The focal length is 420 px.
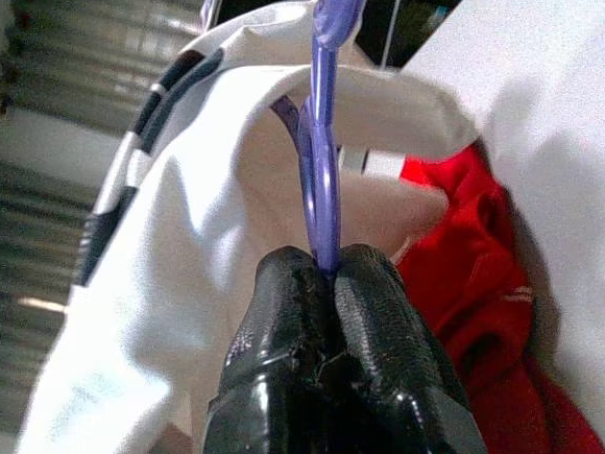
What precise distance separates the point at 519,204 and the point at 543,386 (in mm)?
119

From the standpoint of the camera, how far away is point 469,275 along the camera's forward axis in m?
0.246

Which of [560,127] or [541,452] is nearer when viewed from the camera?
[541,452]

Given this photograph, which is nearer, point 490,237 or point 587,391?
point 587,391

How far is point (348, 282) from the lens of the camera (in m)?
0.074

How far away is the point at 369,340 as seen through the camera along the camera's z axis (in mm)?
61

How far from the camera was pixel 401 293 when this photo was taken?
72mm

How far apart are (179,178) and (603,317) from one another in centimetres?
19.0

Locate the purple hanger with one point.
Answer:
(320,122)

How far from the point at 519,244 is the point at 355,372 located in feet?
0.776

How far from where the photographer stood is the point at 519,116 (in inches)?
11.91

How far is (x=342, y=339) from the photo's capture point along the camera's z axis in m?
0.066

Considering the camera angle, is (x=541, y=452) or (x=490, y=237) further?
(x=490, y=237)

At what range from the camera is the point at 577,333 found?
7.89 inches

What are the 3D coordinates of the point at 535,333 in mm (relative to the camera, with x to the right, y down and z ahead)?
(123, 56, 226)

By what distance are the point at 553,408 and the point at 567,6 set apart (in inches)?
9.70

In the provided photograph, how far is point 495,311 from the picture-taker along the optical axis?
0.229 metres

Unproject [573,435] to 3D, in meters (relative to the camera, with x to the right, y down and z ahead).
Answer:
(0.113, 0.087, 0.179)
